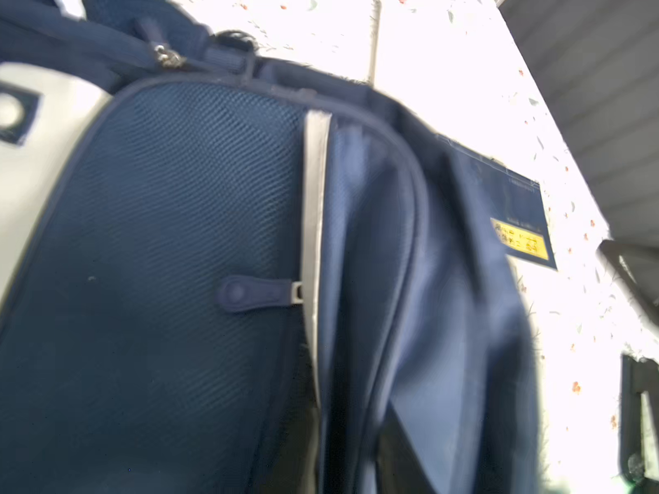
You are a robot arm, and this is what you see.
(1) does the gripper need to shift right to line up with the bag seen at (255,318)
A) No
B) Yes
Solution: A
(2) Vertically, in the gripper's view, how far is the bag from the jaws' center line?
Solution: Up: 1.2 cm.
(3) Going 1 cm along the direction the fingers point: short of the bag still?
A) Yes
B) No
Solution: A
